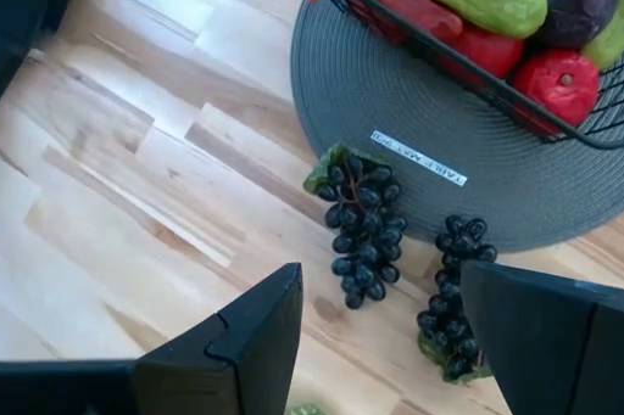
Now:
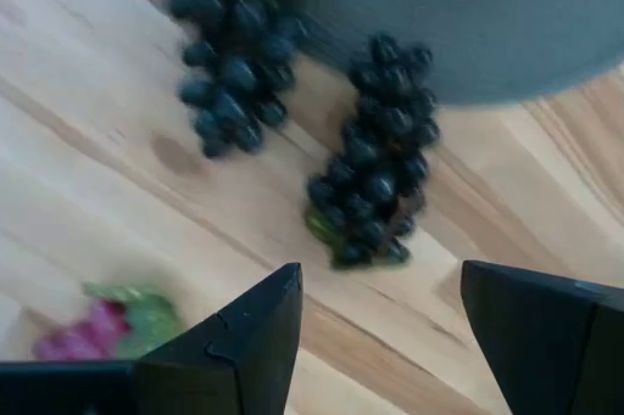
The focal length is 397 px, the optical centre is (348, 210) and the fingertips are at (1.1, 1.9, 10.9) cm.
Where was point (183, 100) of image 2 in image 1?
[335, 273]
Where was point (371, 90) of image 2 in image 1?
[449, 250]
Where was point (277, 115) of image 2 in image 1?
[392, 275]
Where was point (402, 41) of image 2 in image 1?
[466, 218]
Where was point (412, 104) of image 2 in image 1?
[480, 255]
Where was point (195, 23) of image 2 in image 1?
[341, 228]
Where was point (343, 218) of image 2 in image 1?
[445, 339]
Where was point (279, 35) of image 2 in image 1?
[389, 227]
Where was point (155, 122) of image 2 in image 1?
[316, 288]
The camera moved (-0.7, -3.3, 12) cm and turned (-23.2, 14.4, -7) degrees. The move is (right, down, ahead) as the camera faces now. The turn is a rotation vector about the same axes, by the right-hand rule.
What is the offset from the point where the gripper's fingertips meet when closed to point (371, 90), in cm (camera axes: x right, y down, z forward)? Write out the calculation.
Same point in image 1: (449, 250)
Lens distortion: small, but the shift is too small to rely on once the turn is undone
Depth ≈ 21.1 cm
Right of the camera = (x - centre x) × depth / focal length = (371 - 348) × 21.1 / 397 = 1.2 cm
Down from the camera = (y - centre y) × depth / focal length = (90 - 210) × 21.1 / 397 = -6.4 cm
Offset = (right, down, depth) - fingertips = (1.2, -6.4, 21.1) - (1.1, 1.9, 10.9) = (0.1, -8.3, 10.2) cm
Between the fingers? no
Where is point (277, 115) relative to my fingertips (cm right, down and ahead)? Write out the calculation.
Same point in image 1: (392, 275)
Lens distortion: small, but the shift is too small to rely on once the turn is undone
Depth ≈ 22.1 cm
Right of the camera = (x - centre x) × depth / focal length = (277 - 348) × 22.1 / 397 = -4.0 cm
Down from the camera = (y - centre y) × depth / focal length = (115 - 210) × 22.1 / 397 = -5.3 cm
Offset = (right, down, depth) - fingertips = (-4.0, -5.3, 22.1) - (1.1, 1.9, 10.9) = (-5.1, -7.2, 11.2) cm
Between the fingers? no
